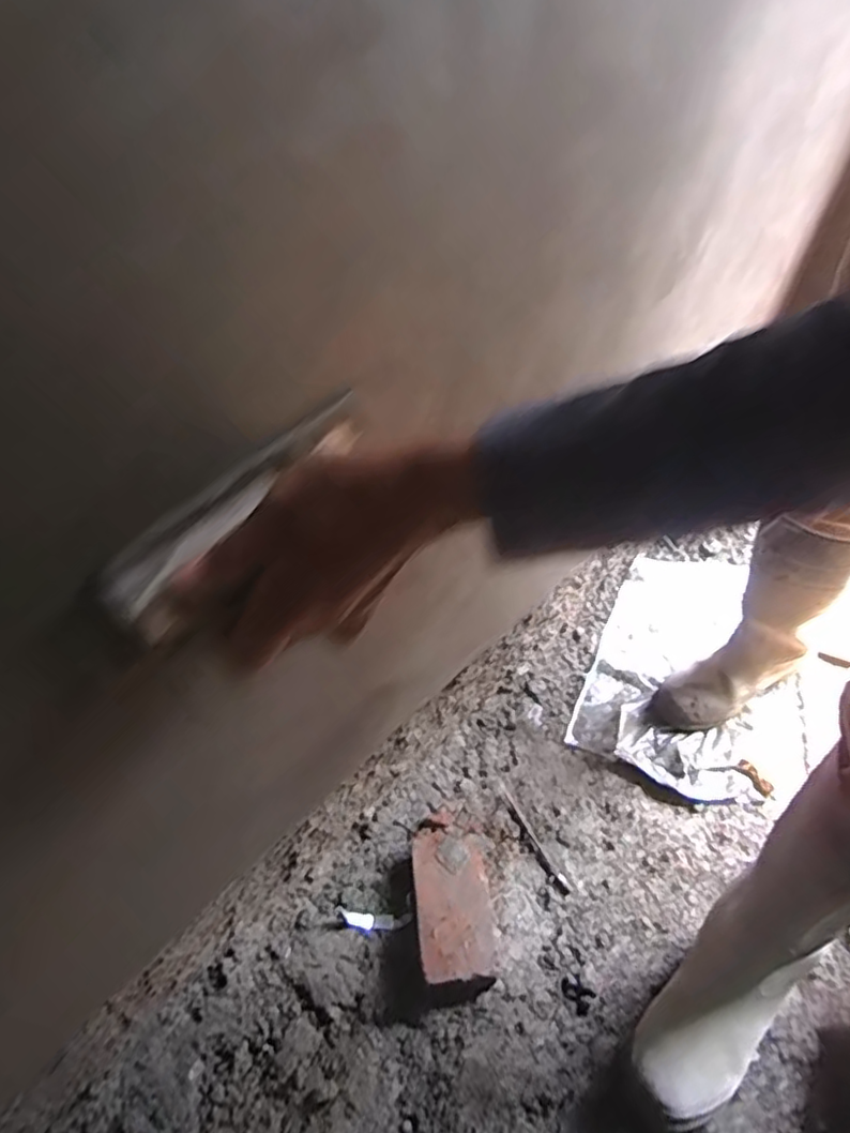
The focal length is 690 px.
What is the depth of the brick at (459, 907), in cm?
86.7
